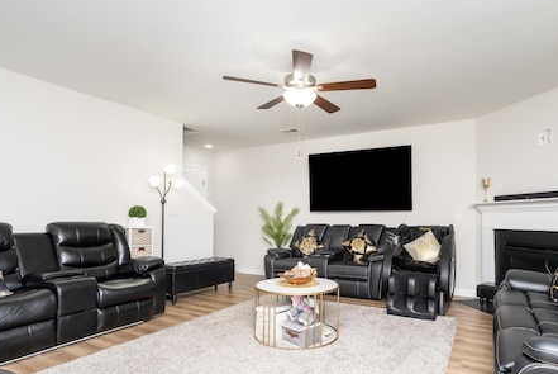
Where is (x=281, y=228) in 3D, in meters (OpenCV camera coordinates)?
(0.08, 0.81, 6.58)

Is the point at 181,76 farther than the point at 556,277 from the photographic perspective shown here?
Yes

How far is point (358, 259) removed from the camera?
473cm

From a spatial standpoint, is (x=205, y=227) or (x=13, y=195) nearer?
(x=13, y=195)

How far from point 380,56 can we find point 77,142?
11.8 feet

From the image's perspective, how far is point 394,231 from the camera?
5060 mm

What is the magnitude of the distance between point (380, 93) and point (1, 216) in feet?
13.9

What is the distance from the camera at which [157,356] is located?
275 centimetres

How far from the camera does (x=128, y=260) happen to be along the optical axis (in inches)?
160

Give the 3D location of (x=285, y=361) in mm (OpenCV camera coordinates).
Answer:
(56, 1323, 2559)

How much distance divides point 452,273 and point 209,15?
3682mm

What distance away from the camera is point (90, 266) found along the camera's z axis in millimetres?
3853

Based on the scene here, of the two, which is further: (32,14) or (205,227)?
(205,227)

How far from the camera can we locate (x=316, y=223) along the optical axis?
6.18 metres

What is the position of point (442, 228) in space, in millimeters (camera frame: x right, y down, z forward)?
(2277, 586, 4634)

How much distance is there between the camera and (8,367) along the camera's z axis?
106 inches

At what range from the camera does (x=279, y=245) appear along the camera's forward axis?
21.5ft

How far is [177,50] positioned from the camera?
128 inches

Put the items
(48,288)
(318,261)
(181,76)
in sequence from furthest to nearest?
(318,261), (181,76), (48,288)

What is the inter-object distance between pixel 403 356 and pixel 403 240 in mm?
2390

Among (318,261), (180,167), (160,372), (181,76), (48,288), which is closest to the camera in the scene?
(160,372)

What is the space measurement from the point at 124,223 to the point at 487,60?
4657 millimetres

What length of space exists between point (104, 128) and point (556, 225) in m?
5.55
